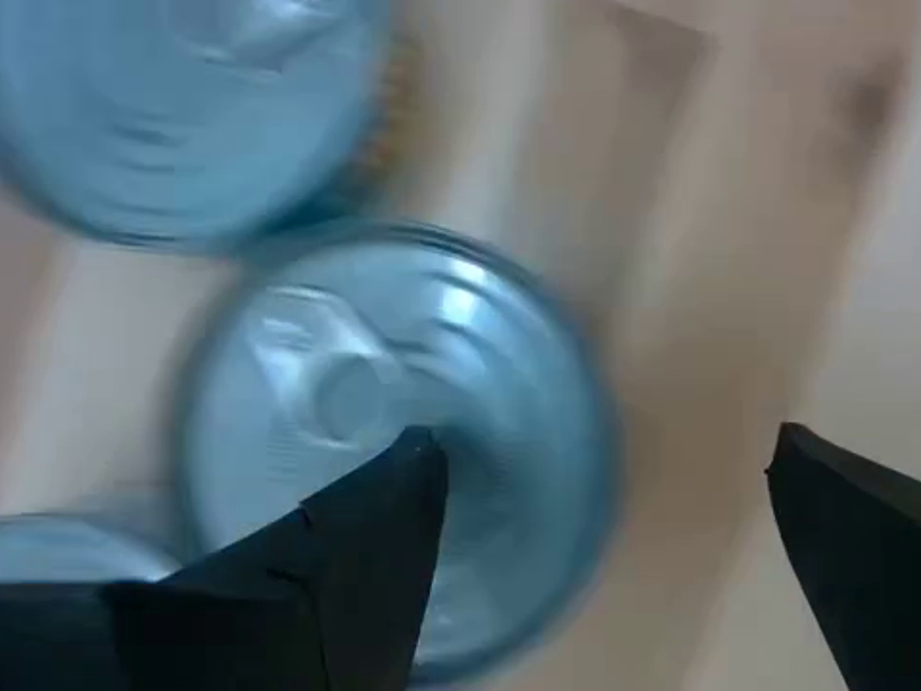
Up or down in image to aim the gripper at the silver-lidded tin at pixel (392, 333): up
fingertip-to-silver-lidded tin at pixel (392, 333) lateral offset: left by 39 millimetres
